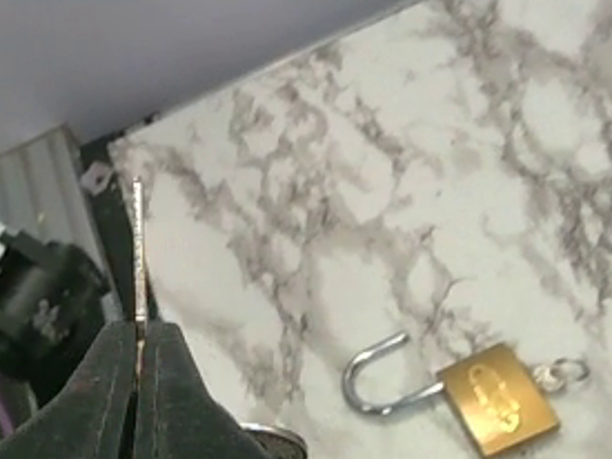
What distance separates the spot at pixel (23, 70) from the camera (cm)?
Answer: 79.9 centimetres
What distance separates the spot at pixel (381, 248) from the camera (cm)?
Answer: 68.7 centimetres
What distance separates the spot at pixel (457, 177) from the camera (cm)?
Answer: 71.2 centimetres
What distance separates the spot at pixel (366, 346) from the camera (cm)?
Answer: 63.7 centimetres
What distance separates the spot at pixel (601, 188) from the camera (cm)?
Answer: 67.6 centimetres
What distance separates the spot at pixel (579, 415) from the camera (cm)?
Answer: 57.5 centimetres
